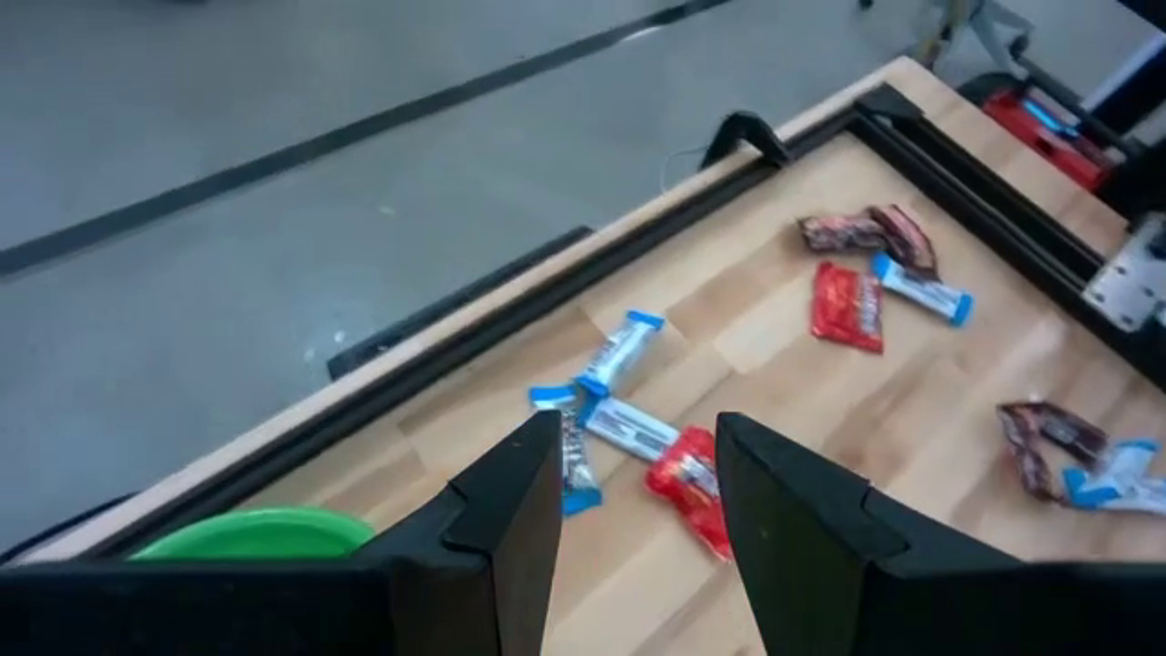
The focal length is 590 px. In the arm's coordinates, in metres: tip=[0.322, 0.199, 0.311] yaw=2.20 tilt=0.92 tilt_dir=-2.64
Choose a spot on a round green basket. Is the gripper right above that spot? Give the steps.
Round green basket: at (274, 531)
Spot straight below the gripper: (528, 623)
Offset right in the image ≈ -0.124 m
Offset up in the image ≈ 0.022 m
Image right, in the arm's axes = (cos(yaw), sin(yaw)) = (cos(2.20), sin(2.20)) = (-0.589, 0.808)
Image up, in the arm's axes = (-sin(yaw), cos(yaw)) = (-0.808, -0.589)
Move = offset right × image right + offset up × image up = -0.124 × (-0.589, 0.808) + 0.022 × (-0.808, -0.589) = (0.055, -0.113) m
Goal = tip + move = (0.322, 0.199) + (0.055, -0.113) = (0.377, 0.086) m
Distance to move = √(0.055² + (-0.113)²) = 0.126 m
Lined up (within 0.02 m)? 0.126 ≥ 0.02, so no
